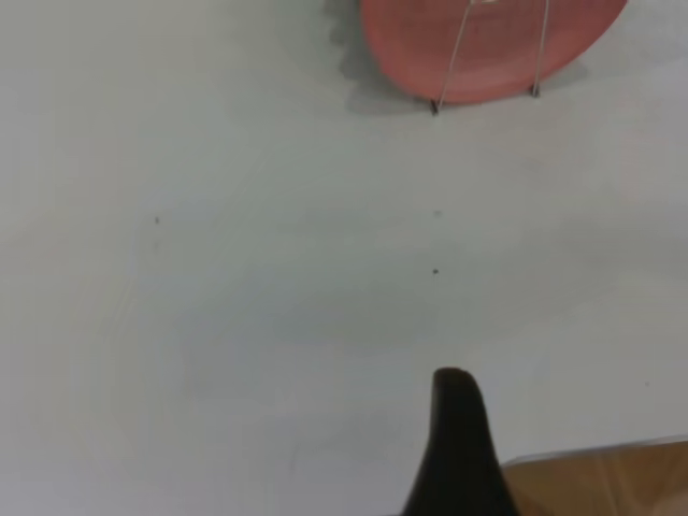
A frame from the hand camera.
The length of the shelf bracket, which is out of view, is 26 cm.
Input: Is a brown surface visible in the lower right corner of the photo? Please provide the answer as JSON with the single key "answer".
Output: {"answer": "yes"}
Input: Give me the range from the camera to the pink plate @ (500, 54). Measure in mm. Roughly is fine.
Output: ~526 mm
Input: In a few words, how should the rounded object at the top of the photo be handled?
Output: Gently, by its rim, avoiding the wires.
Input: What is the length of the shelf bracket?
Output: The shelf bracket is 26 cm long.
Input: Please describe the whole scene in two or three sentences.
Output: A pale, mostly bare surface with a few small dark marks fills most of the view. A reddish-pink, rounded dish-like object with thin wires across it is partly visible at the top. A blurred dark shape rises from the bottom edge, beside a brown area in the lower right corner.
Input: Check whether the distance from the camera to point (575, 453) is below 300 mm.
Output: nope
